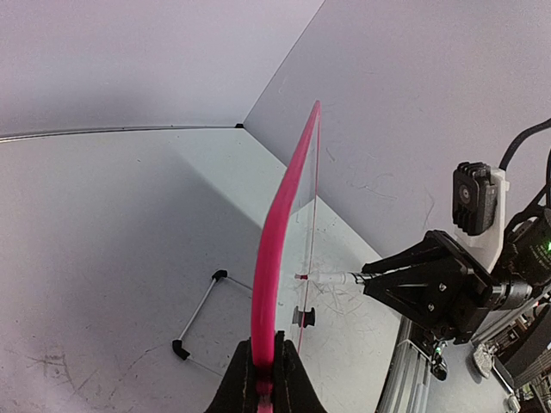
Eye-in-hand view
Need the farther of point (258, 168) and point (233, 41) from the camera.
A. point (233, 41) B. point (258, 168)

B

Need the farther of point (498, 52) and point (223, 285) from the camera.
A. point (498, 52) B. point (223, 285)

A

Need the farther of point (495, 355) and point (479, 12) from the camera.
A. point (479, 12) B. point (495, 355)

B

